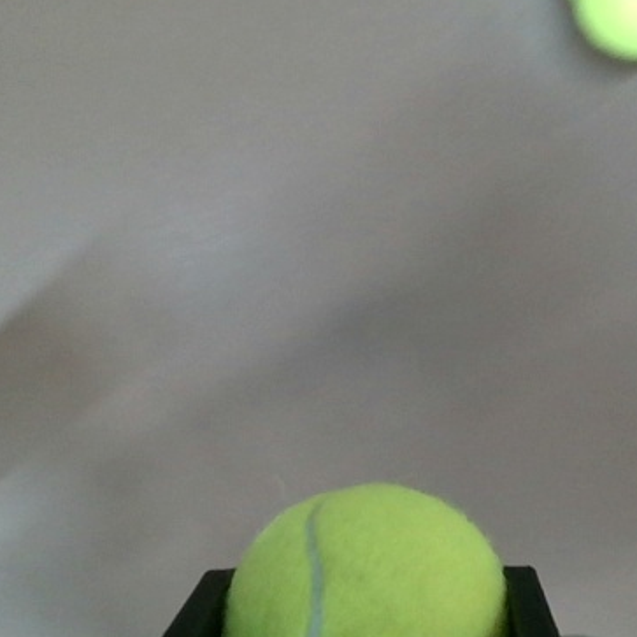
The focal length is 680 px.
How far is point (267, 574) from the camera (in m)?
0.128
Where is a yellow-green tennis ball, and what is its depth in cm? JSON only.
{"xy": [365, 618], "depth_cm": 11.8}
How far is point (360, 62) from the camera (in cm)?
33.6
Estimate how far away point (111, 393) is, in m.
0.450
